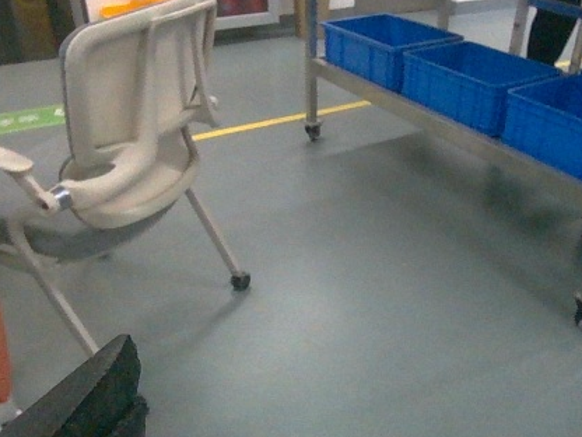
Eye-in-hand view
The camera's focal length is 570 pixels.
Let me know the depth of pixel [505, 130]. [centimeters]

164.4

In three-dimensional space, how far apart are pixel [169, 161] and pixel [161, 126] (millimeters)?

165

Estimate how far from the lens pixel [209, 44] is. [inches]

50.2

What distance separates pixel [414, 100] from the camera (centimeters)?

195.7

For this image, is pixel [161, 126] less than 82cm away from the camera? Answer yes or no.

no

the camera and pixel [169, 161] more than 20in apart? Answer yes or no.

yes

